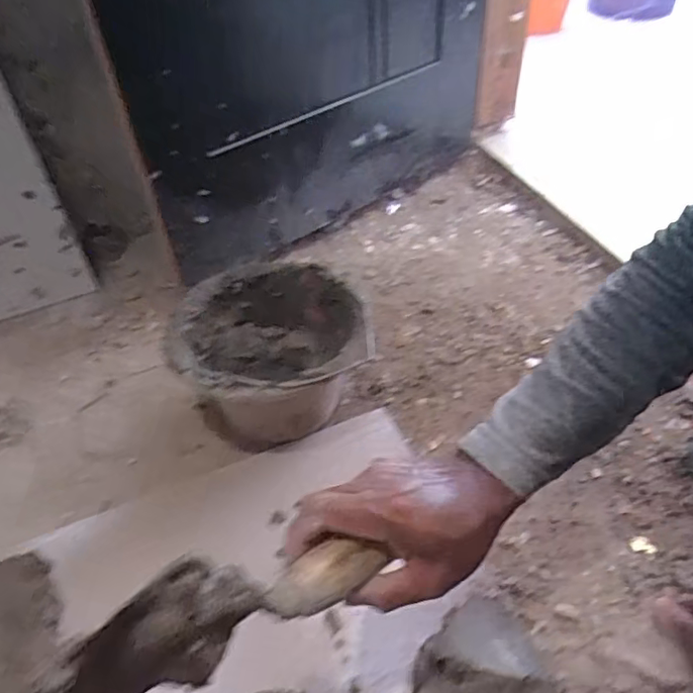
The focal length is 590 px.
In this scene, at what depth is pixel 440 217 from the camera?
1.171 metres

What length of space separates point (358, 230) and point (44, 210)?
21.75 inches

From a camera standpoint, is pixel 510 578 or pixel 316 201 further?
pixel 316 201

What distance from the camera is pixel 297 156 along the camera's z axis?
3.235 ft

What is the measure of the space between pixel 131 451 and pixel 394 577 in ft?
1.847

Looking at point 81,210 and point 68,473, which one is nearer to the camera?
point 68,473

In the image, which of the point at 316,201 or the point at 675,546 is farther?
the point at 316,201

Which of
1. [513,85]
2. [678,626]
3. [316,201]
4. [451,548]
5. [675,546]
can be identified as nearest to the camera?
[451,548]

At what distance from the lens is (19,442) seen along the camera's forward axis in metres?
0.839

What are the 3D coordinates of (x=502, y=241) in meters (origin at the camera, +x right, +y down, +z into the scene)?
(0.288, -0.193, 1.087)

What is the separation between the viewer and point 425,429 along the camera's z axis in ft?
2.644

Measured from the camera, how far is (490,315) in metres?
0.949

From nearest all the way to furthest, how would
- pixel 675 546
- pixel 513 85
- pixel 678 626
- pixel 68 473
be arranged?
pixel 678 626 < pixel 675 546 < pixel 68 473 < pixel 513 85

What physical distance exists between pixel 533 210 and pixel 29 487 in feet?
3.214

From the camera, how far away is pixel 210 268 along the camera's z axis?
1.025 metres

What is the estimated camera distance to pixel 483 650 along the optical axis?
0.586 meters

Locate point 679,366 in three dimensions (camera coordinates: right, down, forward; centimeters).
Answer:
(22.0, 1.3, 39.0)

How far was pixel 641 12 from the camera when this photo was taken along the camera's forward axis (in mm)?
1757

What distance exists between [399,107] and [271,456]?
2.422 ft

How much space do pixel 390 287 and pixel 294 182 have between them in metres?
0.246

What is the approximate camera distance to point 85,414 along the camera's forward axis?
0.871 m

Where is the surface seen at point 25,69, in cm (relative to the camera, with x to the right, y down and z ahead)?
(-51.5, -44.5, 94.7)

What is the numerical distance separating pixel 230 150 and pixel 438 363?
0.457m
